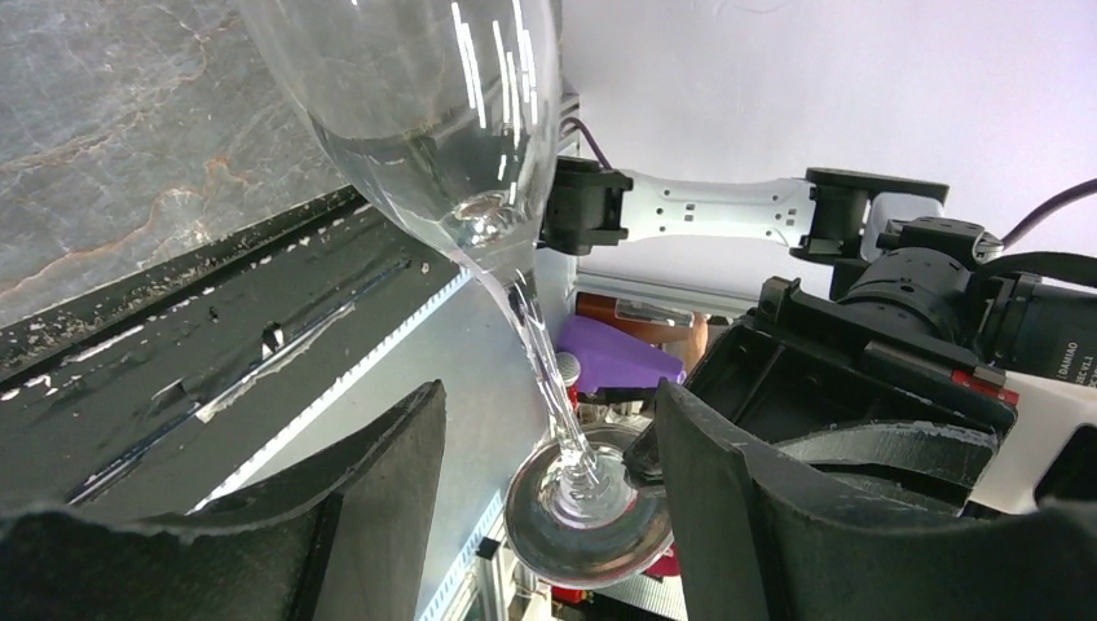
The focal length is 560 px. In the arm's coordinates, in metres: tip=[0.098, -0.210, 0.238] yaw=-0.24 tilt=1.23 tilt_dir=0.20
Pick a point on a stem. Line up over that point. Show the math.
Stem: at (545, 356)
Going straight down, the gripper lands at: (10, 264)
Offset right in the picture ≈ 0.010 m
Offset up in the picture ≈ 0.000 m
Picture right, in the arm's axes = (cos(yaw), sin(yaw)) = (cos(-0.24), sin(-0.24)) = (0.971, -0.238)
Picture up, in the arm's axes = (-sin(yaw), cos(yaw)) = (0.238, 0.971)
Move = offset right · picture right + offset up · picture up = 0.010 · (0.971, -0.238) + 0.000 · (0.238, 0.971) = (0.010, -0.002) m
Target = tip + move = (0.098, -0.210) + (0.010, -0.002) = (0.108, -0.212) m
Distance to move = √(0.010² + (-0.002)²) = 0.010 m
Lined up already (within 0.02 m)? 0.010 < 0.02, so yes
